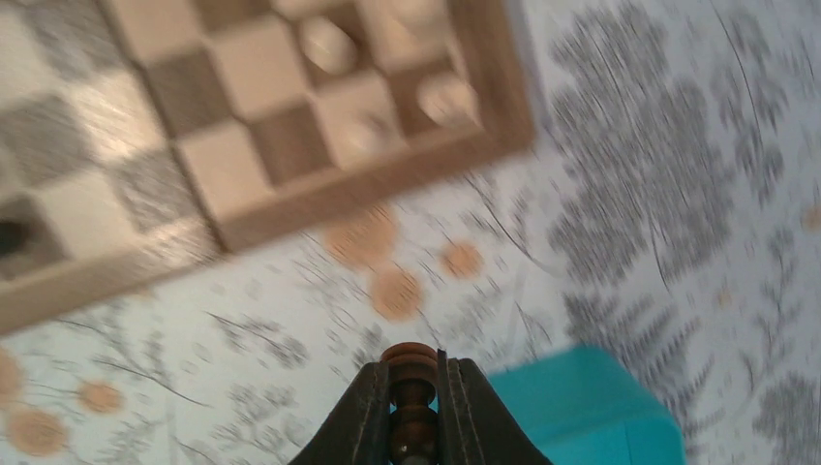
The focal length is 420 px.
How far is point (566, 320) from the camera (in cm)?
23.7
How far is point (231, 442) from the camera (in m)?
0.233
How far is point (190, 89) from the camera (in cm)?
16.1
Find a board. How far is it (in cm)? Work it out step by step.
Location: (281, 110)
Opposite edges: (10, 164), (477, 164)
Size in pixels = 477 - 10 = 467 px
True size ~ 18.8 cm
Distance from the camera = focal length * true size / size in pixels = 420 * 18.8 / 467 = 16.9 cm
